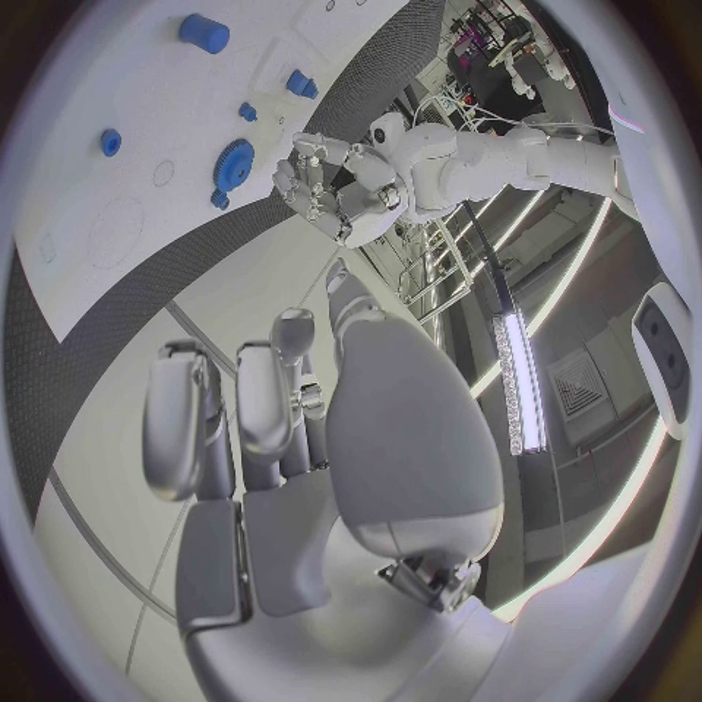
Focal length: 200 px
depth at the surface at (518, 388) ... 17.0 inches
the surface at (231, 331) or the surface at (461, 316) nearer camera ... the surface at (231, 331)
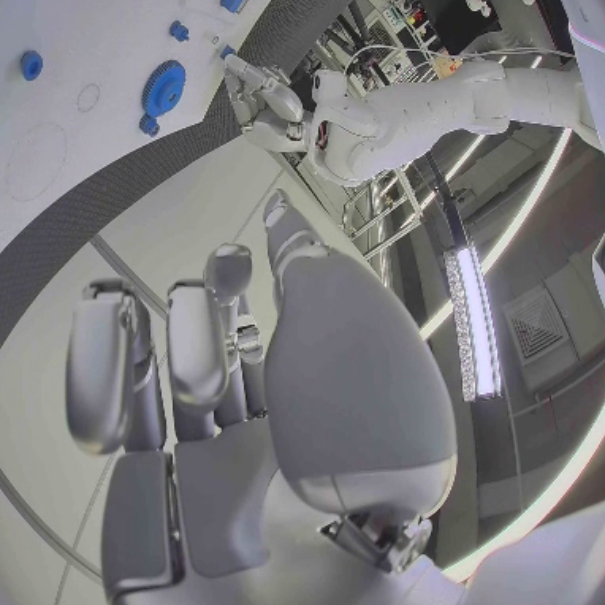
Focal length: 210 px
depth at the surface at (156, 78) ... 5.6 inches
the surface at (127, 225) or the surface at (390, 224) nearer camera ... the surface at (127, 225)
